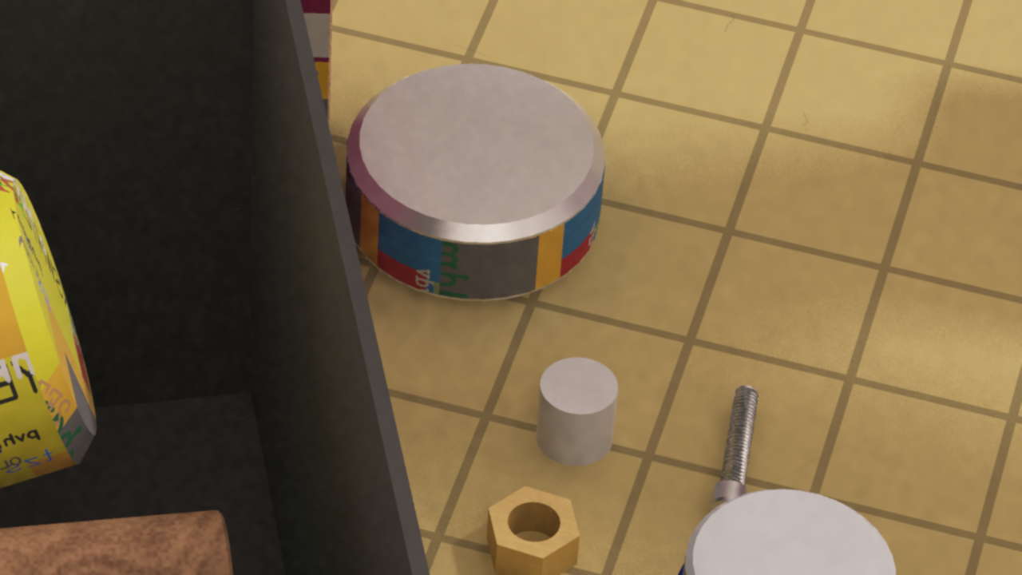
Operator: From where this photo was taken, how far away is the nut at [536, 518]?
Robot: 4.0 feet
Operator: Compute the norm of the vector from the bolt at [736, 448] to the nut at [536, 518].
Robot: 0.2 feet
Operator: How far from the camera would you say the cap at [576, 411] is?
Robot: 4.0 feet
Operator: In this picture, how far from the camera is the bolt at [736, 448]?
Robot: 4.0 feet
Operator: Find the distance between the surface at [237, 333] and the cap at [576, 411].
Robot: 0.4 feet
Operator: need distance the surface at [542, 110] to the surface at [278, 341]
Robot: 0.6 feet
Operator: How far away does the can at [474, 182] sit from the point where this was shot?
Robot: 4.2 feet
